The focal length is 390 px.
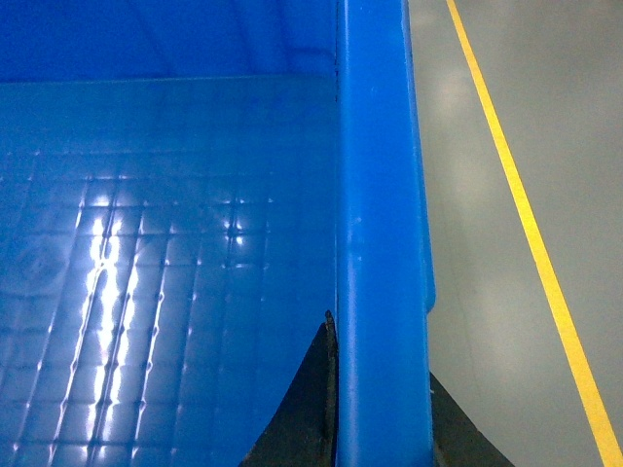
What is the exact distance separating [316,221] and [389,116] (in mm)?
185

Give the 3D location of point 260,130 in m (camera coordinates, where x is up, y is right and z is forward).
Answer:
(0.076, -0.040, 0.270)

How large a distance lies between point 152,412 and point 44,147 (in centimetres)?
20.9

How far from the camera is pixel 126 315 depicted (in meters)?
0.226

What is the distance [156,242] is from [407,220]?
0.213 metres

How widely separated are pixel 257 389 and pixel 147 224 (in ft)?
0.421

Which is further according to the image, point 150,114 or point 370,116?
point 150,114

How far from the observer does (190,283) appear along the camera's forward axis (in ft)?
0.775

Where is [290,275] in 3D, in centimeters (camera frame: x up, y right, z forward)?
(-2.2, -1.7, 24.7)

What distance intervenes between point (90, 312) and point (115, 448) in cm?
7.9

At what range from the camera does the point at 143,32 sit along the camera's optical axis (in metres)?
0.265

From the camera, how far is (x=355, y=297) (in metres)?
0.070

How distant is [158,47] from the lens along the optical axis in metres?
0.275

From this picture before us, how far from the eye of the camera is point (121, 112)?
28.8cm

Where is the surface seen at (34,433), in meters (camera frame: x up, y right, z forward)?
(-0.113, -0.166, 0.226)

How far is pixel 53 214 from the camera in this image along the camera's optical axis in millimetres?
266

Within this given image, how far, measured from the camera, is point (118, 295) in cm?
23.2

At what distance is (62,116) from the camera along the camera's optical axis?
0.957 feet

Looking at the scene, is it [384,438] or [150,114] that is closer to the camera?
[384,438]

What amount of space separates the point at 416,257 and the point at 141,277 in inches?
8.21
